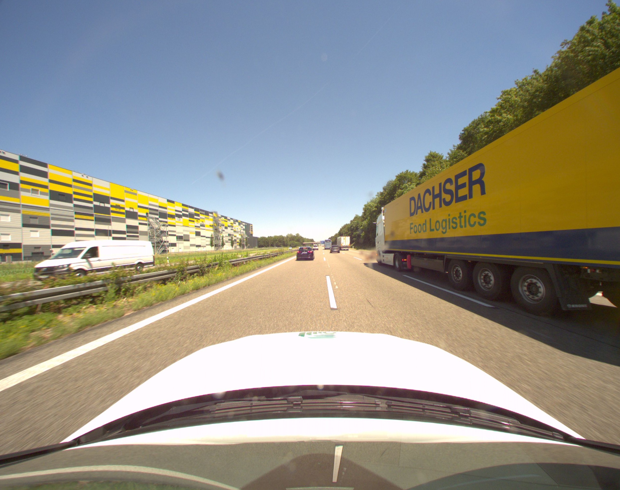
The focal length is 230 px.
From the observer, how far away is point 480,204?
6.22 m

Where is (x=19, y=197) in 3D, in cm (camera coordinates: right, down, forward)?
(-7760, -1212, 6107)

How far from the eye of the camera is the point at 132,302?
6309 millimetres

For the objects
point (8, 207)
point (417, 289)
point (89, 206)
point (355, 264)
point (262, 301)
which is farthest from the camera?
point (89, 206)

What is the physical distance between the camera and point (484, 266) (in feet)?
20.4

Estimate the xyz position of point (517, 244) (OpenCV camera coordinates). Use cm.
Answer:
(445, 2, 509)

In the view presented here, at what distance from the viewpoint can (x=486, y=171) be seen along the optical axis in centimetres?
597

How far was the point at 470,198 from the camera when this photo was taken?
21.6ft

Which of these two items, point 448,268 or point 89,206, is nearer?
point 448,268

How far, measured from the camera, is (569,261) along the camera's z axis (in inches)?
159

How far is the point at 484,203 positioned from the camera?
6.06 metres

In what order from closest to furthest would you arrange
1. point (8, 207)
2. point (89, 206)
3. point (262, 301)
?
point (262, 301)
point (8, 207)
point (89, 206)

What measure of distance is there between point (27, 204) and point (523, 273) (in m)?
101

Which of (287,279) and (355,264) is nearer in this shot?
(287,279)

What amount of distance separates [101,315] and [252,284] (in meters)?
4.78

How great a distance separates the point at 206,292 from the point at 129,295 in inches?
91.1

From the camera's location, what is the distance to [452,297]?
6386 millimetres

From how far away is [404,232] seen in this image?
1178 cm

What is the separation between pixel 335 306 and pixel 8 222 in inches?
3705

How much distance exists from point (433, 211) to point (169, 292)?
949 centimetres

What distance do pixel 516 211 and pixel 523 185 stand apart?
1.83 feet

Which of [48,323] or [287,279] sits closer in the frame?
[48,323]

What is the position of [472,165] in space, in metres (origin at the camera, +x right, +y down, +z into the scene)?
(4.44, -2.15, 6.51)
